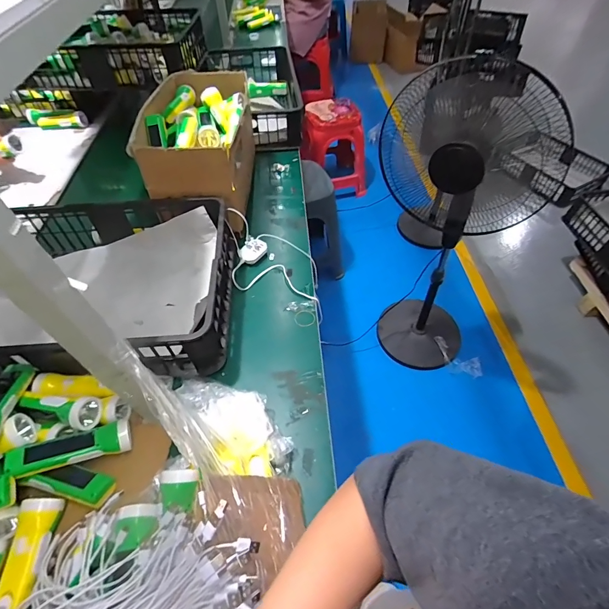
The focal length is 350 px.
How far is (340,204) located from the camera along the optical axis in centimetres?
212.4

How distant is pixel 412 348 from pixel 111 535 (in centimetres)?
130.6

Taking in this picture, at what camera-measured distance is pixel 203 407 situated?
1.908ft

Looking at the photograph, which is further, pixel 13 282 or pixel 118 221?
pixel 118 221

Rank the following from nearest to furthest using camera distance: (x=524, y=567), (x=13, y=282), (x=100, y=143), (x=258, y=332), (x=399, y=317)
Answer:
(x=524, y=567) < (x=13, y=282) < (x=258, y=332) < (x=100, y=143) < (x=399, y=317)

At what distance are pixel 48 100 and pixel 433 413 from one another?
1858 millimetres

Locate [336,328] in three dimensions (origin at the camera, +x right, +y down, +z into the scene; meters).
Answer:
(0.137, 0.103, 1.528)

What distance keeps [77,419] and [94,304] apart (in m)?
0.30

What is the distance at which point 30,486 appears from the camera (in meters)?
0.55

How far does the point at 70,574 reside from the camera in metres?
0.44

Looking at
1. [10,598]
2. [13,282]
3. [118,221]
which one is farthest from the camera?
[118,221]

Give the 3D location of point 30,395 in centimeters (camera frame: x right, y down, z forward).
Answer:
(-47.2, 15.6, 60.7)

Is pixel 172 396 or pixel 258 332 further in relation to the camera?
pixel 258 332

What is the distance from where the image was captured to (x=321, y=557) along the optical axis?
1.022 feet

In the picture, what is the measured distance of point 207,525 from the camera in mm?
399

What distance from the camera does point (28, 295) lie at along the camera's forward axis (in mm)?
360

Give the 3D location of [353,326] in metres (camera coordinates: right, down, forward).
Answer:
(0.220, 0.097, 1.579)

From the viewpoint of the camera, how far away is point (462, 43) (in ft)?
4.08

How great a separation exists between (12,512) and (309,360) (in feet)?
1.68

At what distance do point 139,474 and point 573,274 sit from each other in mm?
2049

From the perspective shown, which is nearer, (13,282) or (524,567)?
(524,567)

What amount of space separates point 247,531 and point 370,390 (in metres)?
1.06

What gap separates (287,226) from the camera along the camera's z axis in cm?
99.8
